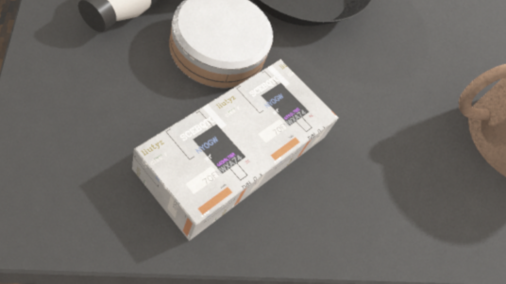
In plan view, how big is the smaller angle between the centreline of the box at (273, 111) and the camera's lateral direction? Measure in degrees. 42 degrees.
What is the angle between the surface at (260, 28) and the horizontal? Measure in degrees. 0 degrees.
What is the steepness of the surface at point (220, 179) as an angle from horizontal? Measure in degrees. 0 degrees.
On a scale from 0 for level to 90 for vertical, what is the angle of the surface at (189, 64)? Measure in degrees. 90 degrees.
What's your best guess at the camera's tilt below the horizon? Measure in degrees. 58 degrees.
